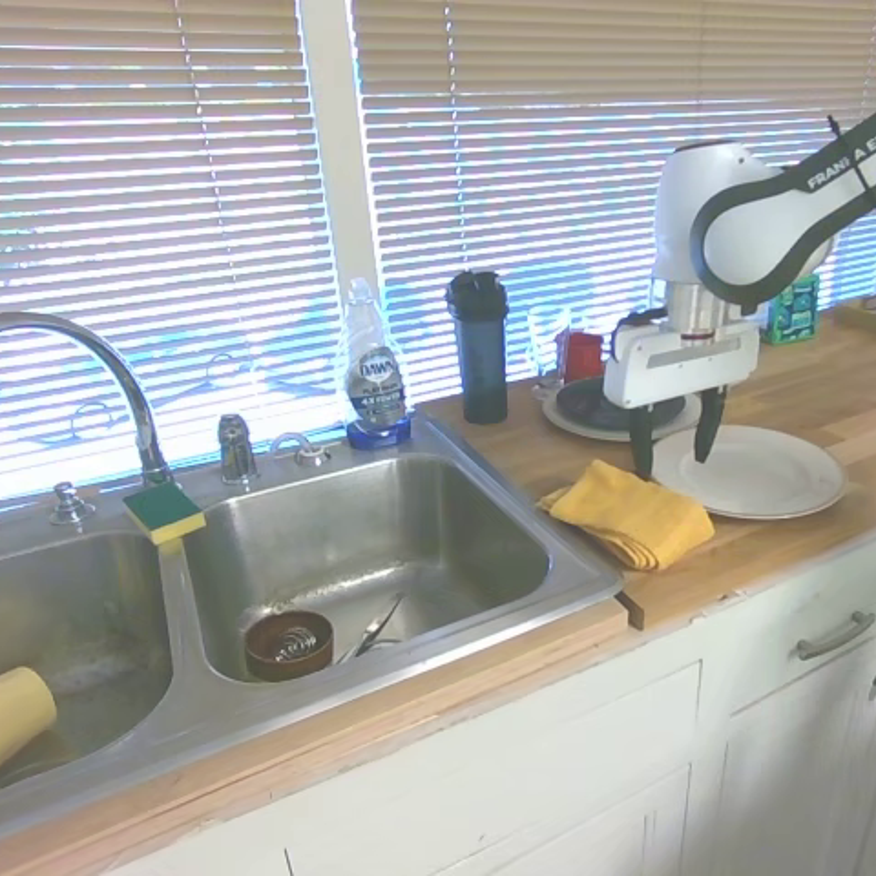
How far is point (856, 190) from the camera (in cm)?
55.2
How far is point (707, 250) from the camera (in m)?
0.614
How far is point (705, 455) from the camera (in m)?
0.860
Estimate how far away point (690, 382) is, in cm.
79.1
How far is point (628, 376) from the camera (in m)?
0.739
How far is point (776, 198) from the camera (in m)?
0.579
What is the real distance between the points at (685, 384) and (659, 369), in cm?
4.5
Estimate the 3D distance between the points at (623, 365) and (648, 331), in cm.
4.5
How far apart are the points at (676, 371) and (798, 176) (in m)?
0.251
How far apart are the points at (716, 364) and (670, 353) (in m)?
0.072
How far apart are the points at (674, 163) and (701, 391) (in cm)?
26.2
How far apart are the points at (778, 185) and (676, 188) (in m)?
0.141
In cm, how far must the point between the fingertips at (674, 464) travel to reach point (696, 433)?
4.9
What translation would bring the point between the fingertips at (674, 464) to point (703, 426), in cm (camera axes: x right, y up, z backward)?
3.5, 4.5, -0.2
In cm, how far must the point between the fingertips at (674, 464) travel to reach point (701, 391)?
9.1
